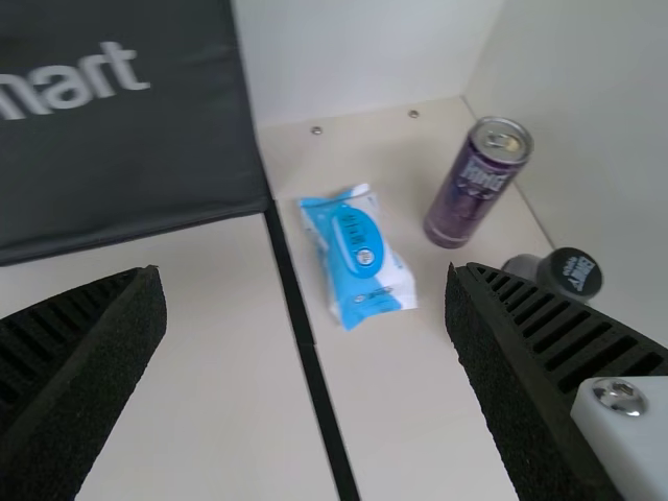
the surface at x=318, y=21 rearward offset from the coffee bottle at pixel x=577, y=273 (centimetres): 15.3
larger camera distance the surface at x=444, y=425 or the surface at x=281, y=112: surface at x=281, y=112
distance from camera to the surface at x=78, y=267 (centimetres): 42.6
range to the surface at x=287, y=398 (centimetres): 38.4
